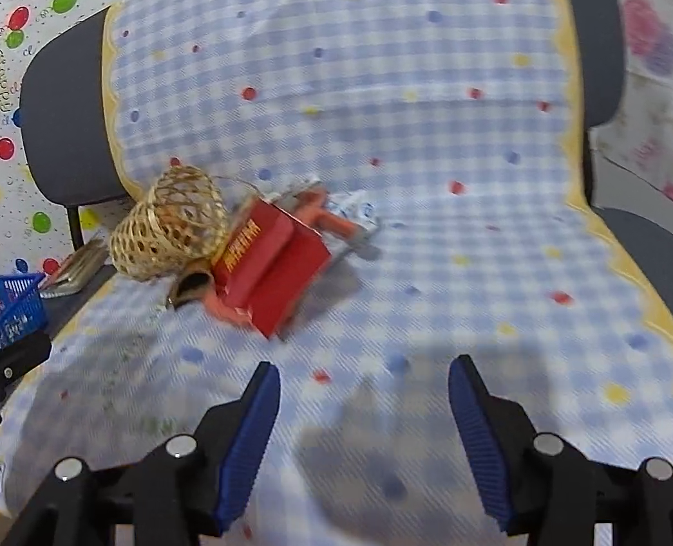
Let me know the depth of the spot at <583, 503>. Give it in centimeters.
About 5.1 cm from the camera.
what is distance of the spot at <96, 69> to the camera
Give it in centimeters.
About 40.9 cm.
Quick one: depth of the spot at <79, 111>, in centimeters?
The depth is 42.8 cm.
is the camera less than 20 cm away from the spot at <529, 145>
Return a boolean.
False
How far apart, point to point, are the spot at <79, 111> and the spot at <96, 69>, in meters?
Approximately 0.063 m.
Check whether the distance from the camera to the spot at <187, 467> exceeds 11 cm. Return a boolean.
False
